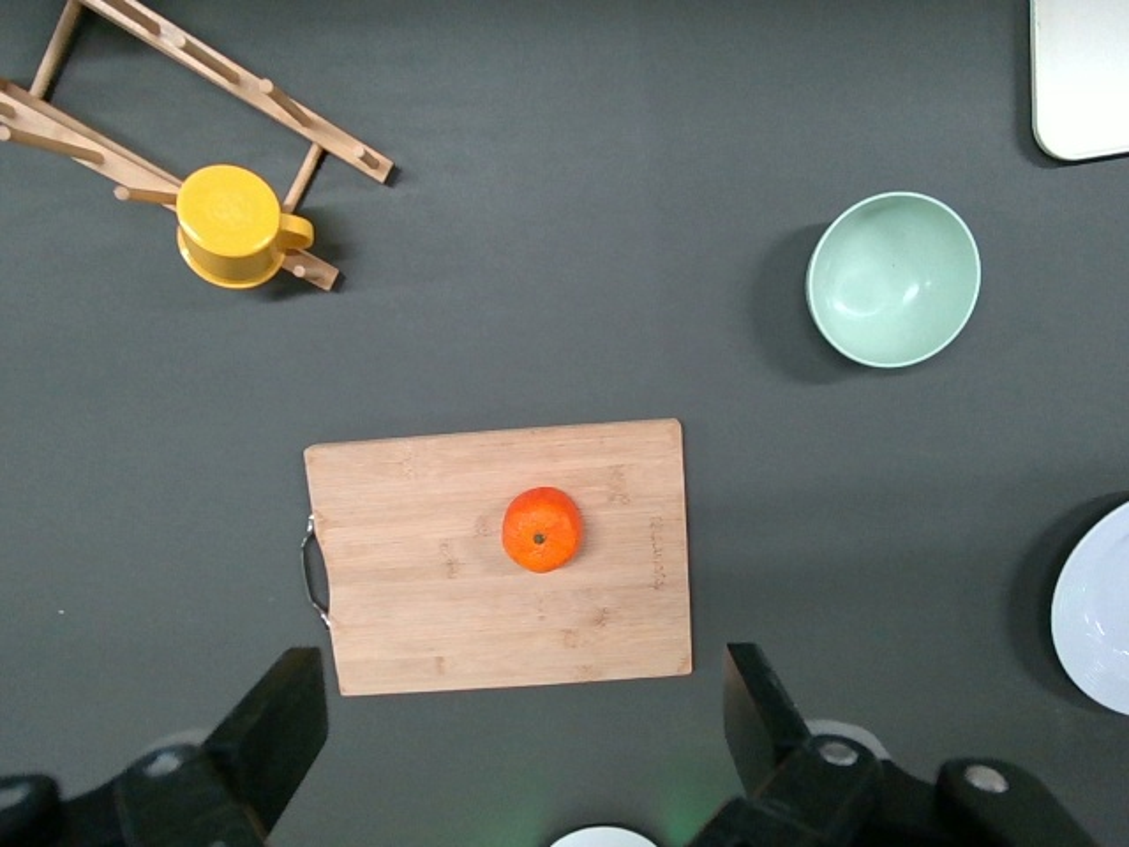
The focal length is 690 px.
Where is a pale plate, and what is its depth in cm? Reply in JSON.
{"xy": [1091, 592], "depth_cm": 60.9}
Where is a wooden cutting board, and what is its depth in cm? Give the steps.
Pixel: (433, 609)
Edges: (327, 570), (686, 546)
Span in the image = √((686 − 327)² + (570 − 546)²) = 360 px
Actual span ≈ 32.4 cm
Depth = focal length × actual span / span in the image = 690 × 32.4 / 360 = 62.1 cm
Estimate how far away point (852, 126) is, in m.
0.562
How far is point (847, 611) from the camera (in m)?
0.633
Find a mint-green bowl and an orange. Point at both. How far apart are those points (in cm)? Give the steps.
Mint-green bowl: pixel (895, 263), depth ≈ 56.9 cm
Orange: pixel (542, 524), depth ≈ 54.9 cm
Difference across the image ≈ 36.5 cm
Depth difference = 56.9 − 54.9 = 2.0 cm
Total distance = √(difference across the image² + depth difference²) = √(36.5² + 2.0²) = 36.6 cm
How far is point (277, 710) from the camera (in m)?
0.126
